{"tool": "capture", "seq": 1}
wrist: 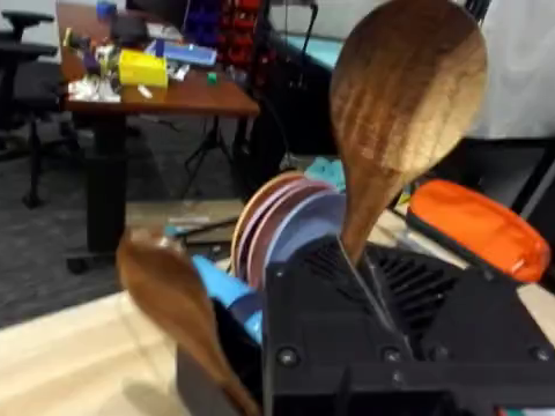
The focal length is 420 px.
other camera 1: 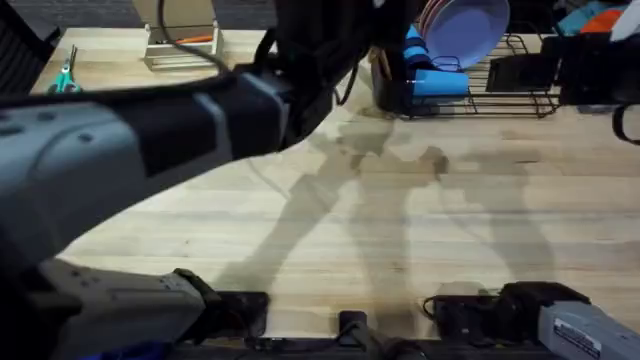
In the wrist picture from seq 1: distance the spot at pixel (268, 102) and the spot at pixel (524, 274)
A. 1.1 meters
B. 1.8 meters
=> B
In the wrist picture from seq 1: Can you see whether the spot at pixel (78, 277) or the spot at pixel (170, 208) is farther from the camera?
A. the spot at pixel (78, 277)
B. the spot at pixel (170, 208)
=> B
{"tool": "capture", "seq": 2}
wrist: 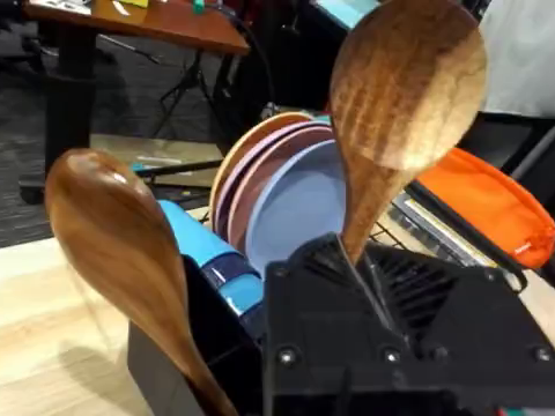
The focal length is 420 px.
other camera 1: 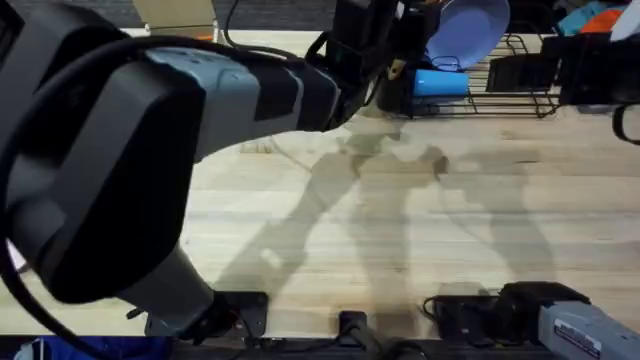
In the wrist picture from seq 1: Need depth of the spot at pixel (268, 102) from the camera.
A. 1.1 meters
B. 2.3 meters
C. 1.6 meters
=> B
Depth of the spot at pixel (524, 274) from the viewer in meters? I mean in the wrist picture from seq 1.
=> 0.7 meters
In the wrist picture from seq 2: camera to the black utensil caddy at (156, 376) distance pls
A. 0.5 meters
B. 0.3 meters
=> B
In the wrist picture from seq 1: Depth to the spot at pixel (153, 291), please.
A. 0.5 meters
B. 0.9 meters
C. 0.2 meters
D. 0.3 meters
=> D
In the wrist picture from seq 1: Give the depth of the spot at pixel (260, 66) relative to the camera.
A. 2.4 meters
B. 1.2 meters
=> A
